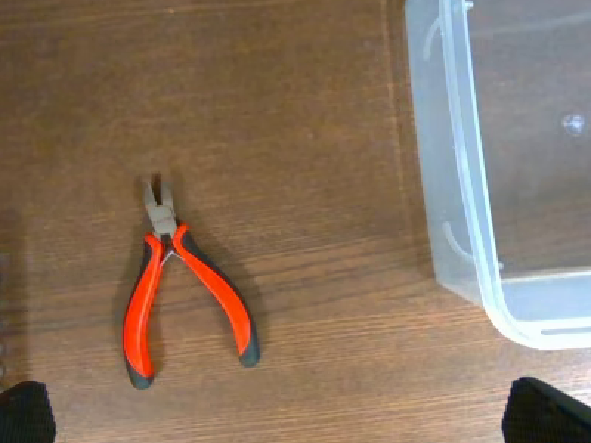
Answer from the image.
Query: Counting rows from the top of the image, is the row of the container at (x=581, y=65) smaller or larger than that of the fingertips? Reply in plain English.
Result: The row number is smaller for the container at (x=581, y=65).
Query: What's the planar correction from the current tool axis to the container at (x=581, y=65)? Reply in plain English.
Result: The gripper should go 16 cm right and 4 cm up.
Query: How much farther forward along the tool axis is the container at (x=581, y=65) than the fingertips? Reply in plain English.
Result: 21 cm forward.
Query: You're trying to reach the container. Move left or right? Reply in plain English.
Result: The container? right.
